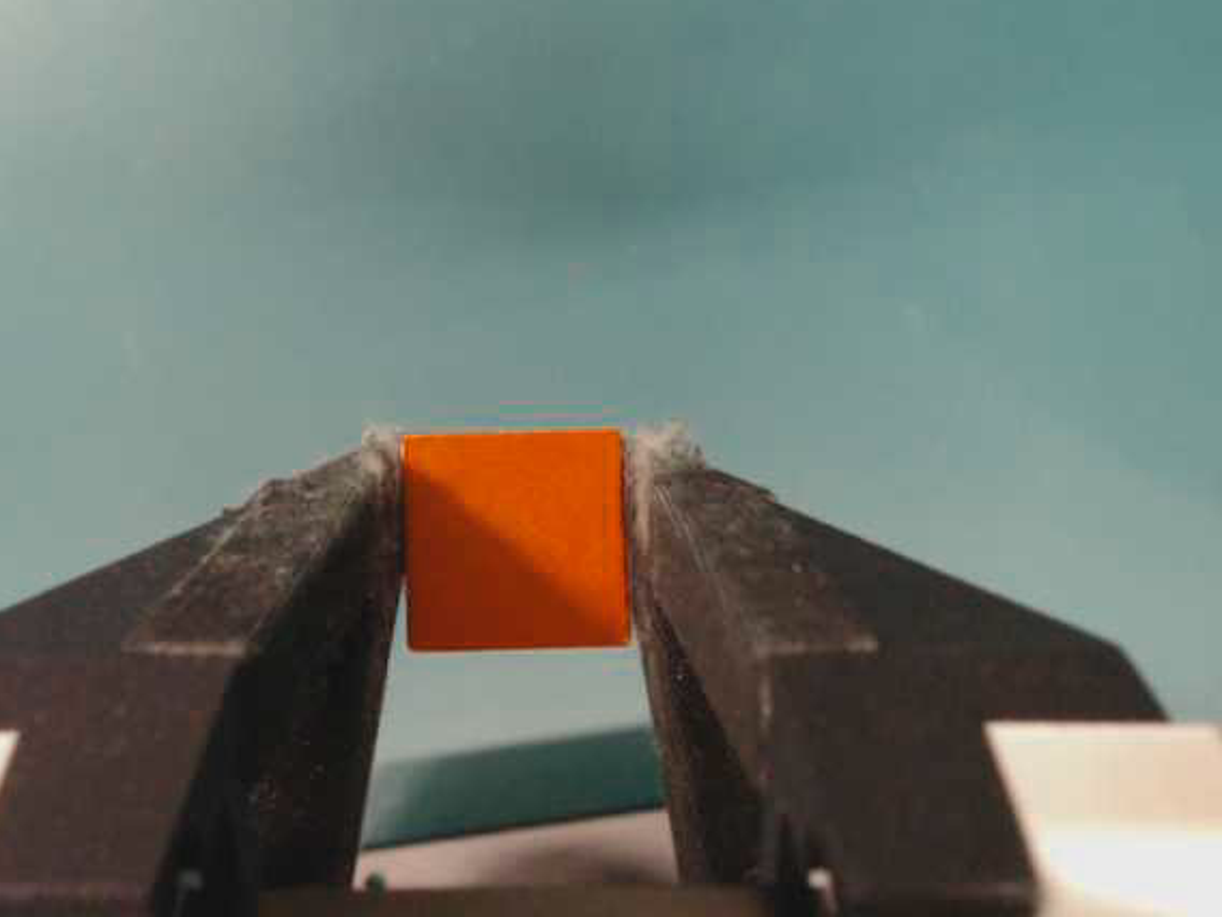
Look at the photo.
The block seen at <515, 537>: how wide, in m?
0.024
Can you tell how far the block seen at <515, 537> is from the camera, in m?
0.154
